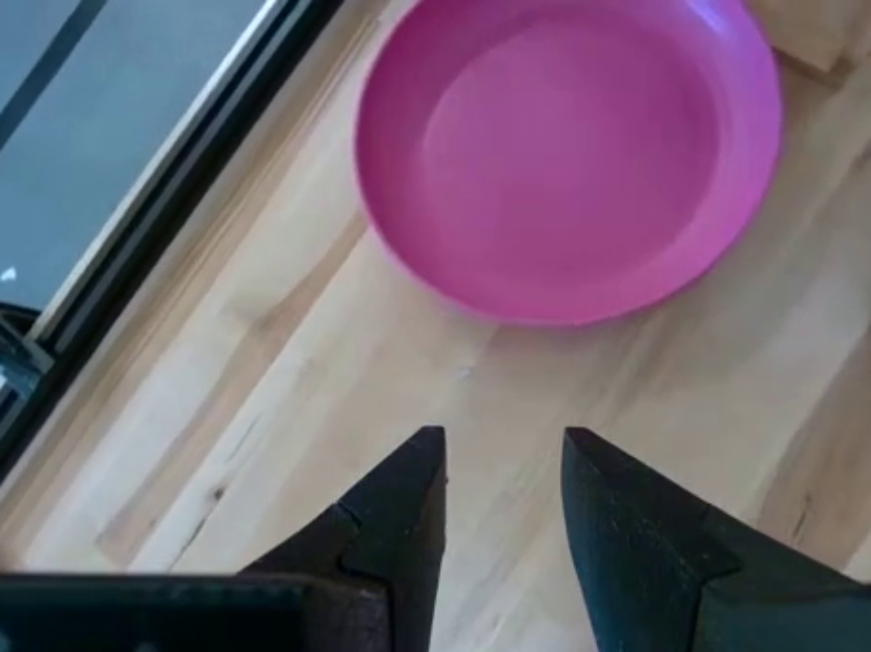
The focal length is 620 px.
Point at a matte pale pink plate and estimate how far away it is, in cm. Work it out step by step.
Pixel: (572, 117)
Edges: (357, 162), (774, 162)
Size in the image = 774 - 357 = 417 px
True size ~ 19.0 cm
Distance = focal length * true size / size in the image = 620 * 19.0 / 417 = 28.2 cm
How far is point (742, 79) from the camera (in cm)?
27.7
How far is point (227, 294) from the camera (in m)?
0.335
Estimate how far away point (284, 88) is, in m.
0.348
